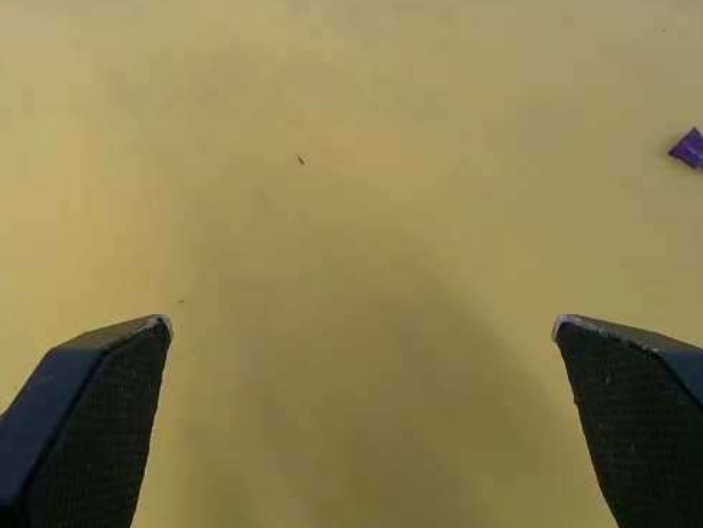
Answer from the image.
- How far off is the spot at pixel column 293, row 236 from whoever took this picture?
- 18.9 cm
- From this vantage point, how far off is the spot at pixel column 72, row 395?
- 6.3 cm
- Tell which is farther away: the spot at pixel column 666, row 363 or the spot at pixel column 195, row 303.
- the spot at pixel column 195, row 303
- Please tell me the depth of the spot at pixel column 350, row 73 as seen from the camera.
- 24.7 cm
- Calculate the distance from the spot at pixel column 293, row 236 to the spot at pixel column 350, row 73.
- 9.5 cm
